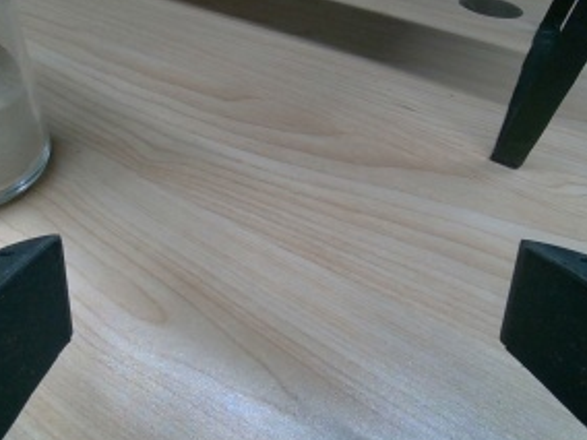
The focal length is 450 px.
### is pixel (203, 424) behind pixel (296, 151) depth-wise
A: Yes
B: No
B: No

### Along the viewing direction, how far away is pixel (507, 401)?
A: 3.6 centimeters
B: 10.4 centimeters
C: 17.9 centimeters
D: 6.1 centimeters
B: 10.4 centimeters

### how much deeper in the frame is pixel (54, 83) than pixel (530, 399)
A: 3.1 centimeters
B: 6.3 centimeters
B: 6.3 centimeters

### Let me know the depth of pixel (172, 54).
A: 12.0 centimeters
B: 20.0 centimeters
B: 20.0 centimeters

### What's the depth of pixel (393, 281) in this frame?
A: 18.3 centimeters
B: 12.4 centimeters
B: 12.4 centimeters

